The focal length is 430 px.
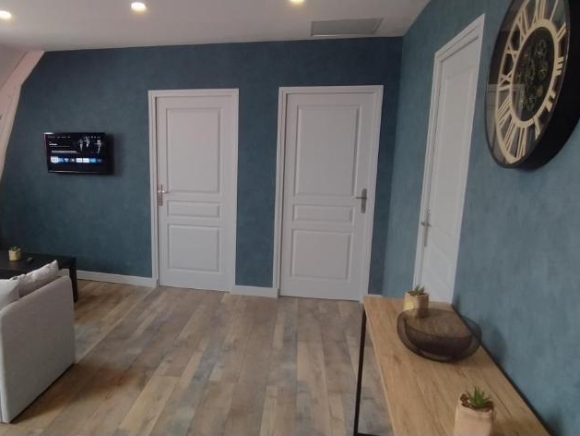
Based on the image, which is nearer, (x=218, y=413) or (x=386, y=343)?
(x=386, y=343)

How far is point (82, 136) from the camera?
4114mm

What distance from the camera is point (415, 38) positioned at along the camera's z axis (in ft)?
11.2

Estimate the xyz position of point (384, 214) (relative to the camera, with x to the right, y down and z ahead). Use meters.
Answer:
(0.84, -0.03, 4.14)

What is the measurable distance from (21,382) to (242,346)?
156 cm

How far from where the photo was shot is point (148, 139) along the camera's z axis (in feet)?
13.6

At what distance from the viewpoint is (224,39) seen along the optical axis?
150 inches

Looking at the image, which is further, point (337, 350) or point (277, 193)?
point (277, 193)

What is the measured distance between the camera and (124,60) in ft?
13.2

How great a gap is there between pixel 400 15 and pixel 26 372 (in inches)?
135

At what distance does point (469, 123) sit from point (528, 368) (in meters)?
1.15

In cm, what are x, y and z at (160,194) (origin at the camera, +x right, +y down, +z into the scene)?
(-134, -24, 426)

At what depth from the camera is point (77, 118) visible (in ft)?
13.7

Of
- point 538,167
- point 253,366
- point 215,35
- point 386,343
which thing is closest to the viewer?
point 538,167

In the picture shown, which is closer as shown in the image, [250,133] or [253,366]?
[253,366]

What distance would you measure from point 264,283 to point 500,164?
2915mm

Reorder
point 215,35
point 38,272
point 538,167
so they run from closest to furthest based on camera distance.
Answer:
point 538,167
point 38,272
point 215,35

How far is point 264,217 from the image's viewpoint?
4.21 m

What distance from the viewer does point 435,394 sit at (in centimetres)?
151

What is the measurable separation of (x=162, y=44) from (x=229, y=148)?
1169 mm

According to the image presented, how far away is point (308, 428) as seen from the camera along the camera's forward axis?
2385 mm

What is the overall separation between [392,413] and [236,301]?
2.89m

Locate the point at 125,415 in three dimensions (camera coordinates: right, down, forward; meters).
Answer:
(-0.93, 1.12, 2.29)
